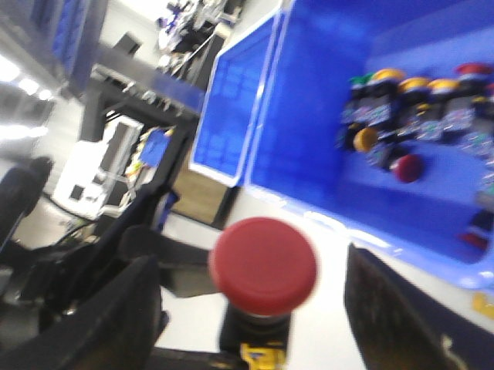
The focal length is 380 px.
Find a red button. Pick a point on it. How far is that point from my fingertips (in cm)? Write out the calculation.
Where the fingertips would meet: at (252, 279), depth: about 11.7 cm
Red button: at (263, 266), depth: about 11.4 cm
Ahead = object depth - fingertip depth = 11.4 - 11.7 = -0.3 cm
Right of the fingertips: about 0.3 cm
Down from the fingertips: about -0.5 cm
Total distance = sqrt(ahead^2 + right^2 + down^2) = sqrt((-0.3)^2 + 0.3^2 + (-0.5)^2) = 0.7 cm
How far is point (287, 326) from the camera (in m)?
0.15
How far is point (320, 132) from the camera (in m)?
0.64
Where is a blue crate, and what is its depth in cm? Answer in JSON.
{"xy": [335, 40], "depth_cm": 63.4}
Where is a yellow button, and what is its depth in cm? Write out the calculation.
Pixel: (366, 139)
Edge pixels: (353, 140), (377, 140)
Span in pixels = 377 - 353 = 24 px
True span: about 3.4 cm
Distance = focal length * true span / span in pixels = 380 * 3.4 / 24 = 53.8 cm
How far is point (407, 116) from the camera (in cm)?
50.5
